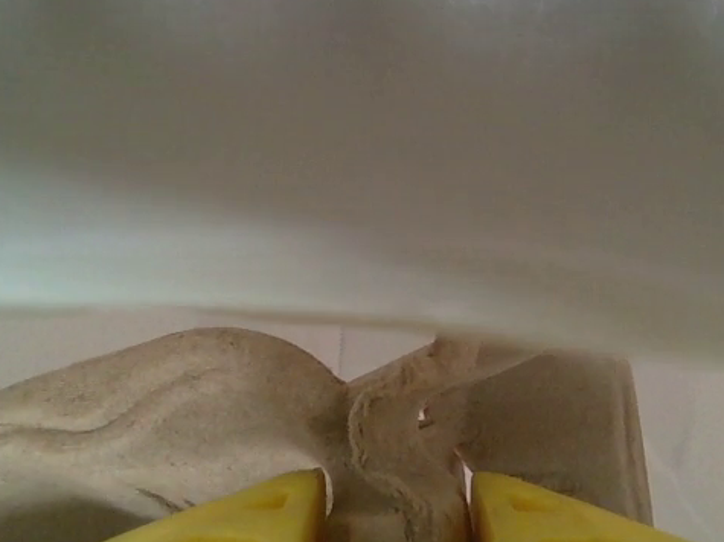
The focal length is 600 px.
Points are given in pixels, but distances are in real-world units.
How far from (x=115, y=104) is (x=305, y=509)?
268 millimetres

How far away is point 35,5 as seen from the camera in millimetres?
295

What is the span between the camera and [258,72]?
0.286m

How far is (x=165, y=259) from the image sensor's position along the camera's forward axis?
0.297m

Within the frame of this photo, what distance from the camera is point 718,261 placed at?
269 mm

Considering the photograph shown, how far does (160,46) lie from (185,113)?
1.32 inches

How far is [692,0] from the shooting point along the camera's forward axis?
263mm

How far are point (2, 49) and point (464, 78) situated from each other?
0.731 ft

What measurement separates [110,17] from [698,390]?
0.333 m

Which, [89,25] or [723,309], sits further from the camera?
[89,25]

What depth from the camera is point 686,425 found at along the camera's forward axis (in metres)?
0.275

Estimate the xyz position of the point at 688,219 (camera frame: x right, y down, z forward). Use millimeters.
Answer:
(153, -24, 269)

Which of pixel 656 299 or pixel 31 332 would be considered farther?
pixel 31 332

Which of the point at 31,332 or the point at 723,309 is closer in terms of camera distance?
the point at 723,309

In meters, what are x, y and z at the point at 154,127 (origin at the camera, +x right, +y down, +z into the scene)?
(-0.099, -0.069, 0.293)

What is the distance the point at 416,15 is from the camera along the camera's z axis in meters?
0.276

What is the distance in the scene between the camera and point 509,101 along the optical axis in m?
0.274

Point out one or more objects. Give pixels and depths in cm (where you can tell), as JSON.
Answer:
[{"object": "brown pulp cup carrier", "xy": [395, 495]}, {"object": "bag", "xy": [395, 114], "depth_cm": 28.0}]
